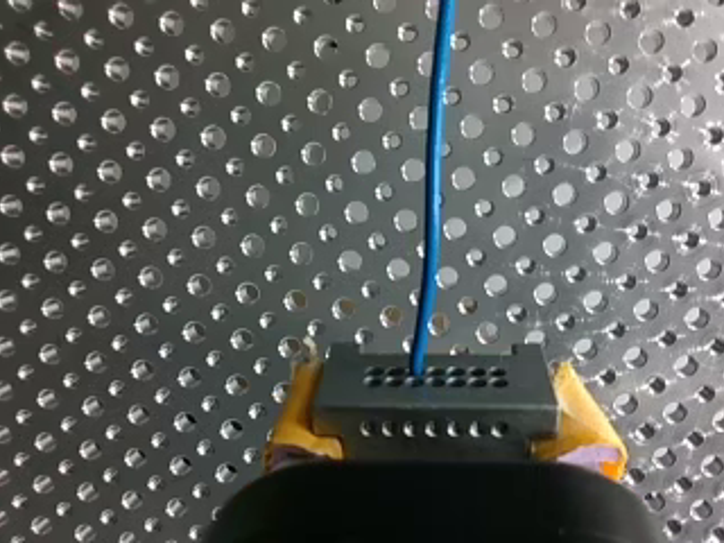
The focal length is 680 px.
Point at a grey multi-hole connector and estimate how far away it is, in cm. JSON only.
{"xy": [467, 412], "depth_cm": 11.3}
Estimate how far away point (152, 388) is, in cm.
28.9
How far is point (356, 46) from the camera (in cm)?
26.0
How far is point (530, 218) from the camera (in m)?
0.27
